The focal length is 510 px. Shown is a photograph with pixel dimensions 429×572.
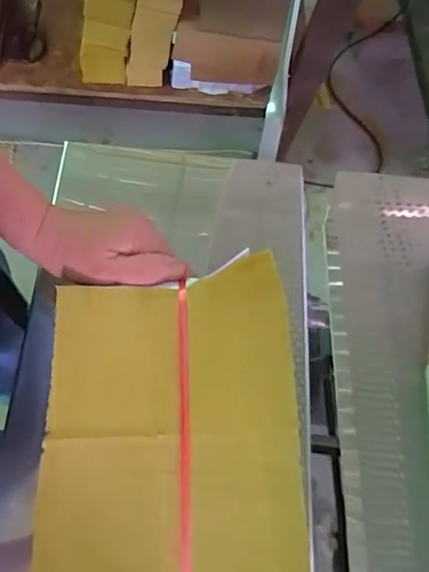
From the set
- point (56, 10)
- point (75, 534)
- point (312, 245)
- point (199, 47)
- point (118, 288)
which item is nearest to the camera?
point (75, 534)

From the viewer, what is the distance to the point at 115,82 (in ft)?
3.162

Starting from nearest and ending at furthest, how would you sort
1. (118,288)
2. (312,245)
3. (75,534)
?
(75,534), (118,288), (312,245)

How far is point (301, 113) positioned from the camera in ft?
3.458

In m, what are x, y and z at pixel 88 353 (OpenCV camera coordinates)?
(-0.085, 0.043, 0.346)

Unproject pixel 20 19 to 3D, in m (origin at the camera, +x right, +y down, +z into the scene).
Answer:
(-0.430, -0.589, 0.990)

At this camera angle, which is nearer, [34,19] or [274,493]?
[274,493]

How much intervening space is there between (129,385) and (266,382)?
3.50 inches

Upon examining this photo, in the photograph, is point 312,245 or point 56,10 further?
point 312,245

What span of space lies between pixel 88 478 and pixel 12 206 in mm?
185

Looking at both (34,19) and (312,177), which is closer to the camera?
(34,19)

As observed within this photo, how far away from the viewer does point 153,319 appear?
0.356 metres

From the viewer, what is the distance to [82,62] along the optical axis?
91.5cm

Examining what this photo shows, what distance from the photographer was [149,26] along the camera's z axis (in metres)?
0.816

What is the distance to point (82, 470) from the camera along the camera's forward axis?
0.334 meters

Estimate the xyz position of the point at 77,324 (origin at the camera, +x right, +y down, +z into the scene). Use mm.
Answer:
(-94, 25, 347)

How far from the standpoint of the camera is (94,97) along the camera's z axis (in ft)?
3.207

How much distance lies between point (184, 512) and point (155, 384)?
2.82 inches

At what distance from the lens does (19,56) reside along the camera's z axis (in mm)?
966

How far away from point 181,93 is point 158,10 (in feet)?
0.706

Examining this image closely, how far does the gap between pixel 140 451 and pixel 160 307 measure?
0.288 feet

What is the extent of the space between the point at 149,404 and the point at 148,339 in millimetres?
39

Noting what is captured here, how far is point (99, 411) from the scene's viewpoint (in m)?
0.343
